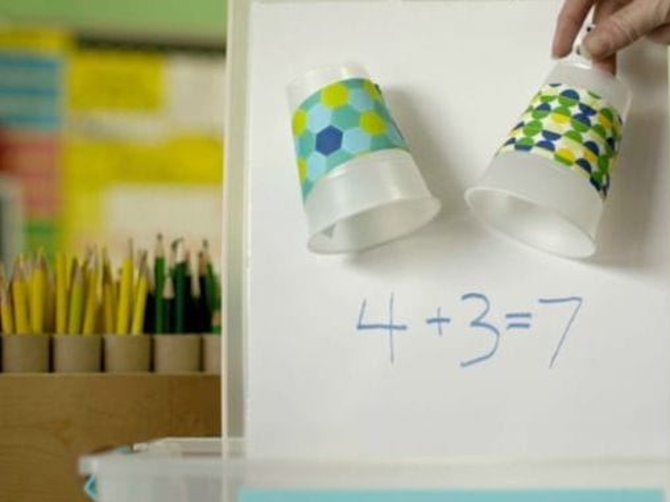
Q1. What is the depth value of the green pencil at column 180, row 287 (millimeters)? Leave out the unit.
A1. 1207

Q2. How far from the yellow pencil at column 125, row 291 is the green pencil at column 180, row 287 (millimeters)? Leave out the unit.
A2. 44

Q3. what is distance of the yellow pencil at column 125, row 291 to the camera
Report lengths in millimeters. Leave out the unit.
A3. 1187

